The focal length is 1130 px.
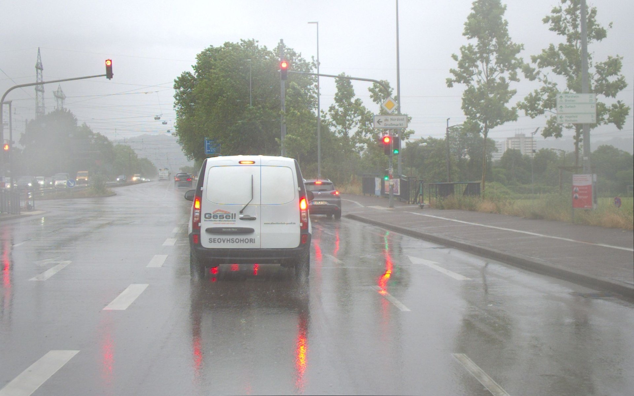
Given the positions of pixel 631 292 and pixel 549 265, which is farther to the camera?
pixel 549 265

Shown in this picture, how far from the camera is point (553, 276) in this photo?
55.8 feet

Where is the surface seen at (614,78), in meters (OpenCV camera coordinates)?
(8.75, -3.36, 33.09)

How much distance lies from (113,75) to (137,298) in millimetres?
37076

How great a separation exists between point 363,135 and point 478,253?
5712cm

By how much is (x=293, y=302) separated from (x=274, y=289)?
0.54 m

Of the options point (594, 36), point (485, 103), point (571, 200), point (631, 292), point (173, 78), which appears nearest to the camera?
point (631, 292)

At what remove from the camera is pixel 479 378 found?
8.57m

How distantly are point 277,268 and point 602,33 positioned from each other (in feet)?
68.3

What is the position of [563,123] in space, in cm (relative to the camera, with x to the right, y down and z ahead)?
(751, -211, 3413)

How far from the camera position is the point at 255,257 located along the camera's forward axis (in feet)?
51.2

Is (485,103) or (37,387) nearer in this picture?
(37,387)

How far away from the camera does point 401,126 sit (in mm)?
50628

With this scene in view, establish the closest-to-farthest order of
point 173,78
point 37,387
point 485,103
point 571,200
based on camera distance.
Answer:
point 37,387 < point 173,78 < point 571,200 < point 485,103

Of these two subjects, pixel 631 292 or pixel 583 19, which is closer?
pixel 631 292

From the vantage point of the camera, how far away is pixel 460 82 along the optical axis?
4480 cm

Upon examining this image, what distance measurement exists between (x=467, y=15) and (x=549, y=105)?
17750 mm

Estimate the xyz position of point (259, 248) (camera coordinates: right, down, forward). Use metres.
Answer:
(-0.77, 0.75, 15.67)

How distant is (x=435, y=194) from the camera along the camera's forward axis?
1999 inches

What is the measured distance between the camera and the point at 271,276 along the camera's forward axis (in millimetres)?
15770

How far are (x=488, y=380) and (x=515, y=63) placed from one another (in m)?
36.8

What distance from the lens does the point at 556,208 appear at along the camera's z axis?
31261mm

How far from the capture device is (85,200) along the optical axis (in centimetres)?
7485
